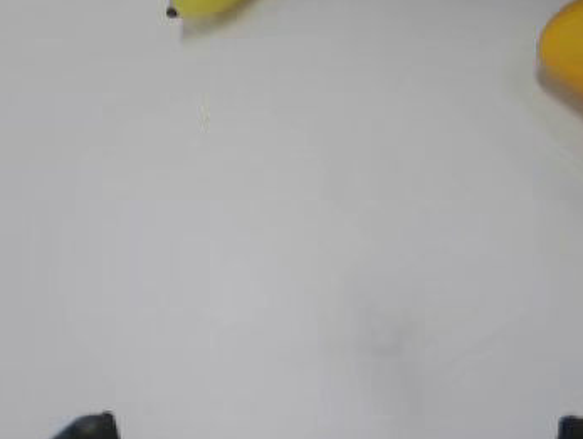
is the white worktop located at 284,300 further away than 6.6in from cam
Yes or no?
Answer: Yes.
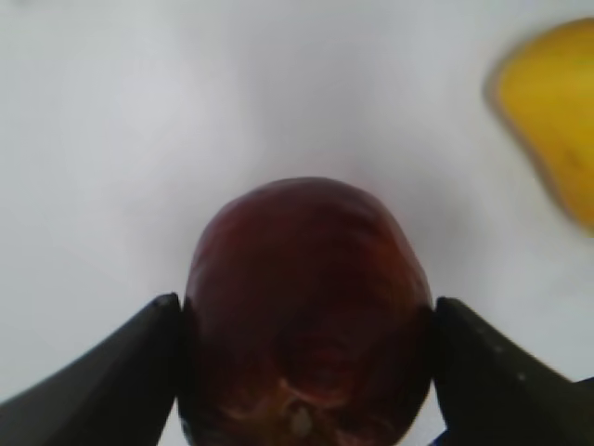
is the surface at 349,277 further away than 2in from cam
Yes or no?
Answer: Yes.
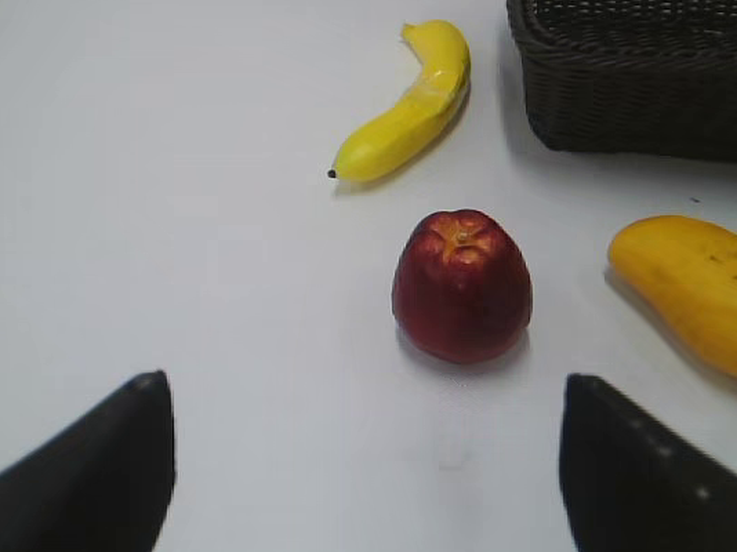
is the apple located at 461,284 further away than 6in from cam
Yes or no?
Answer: Yes.
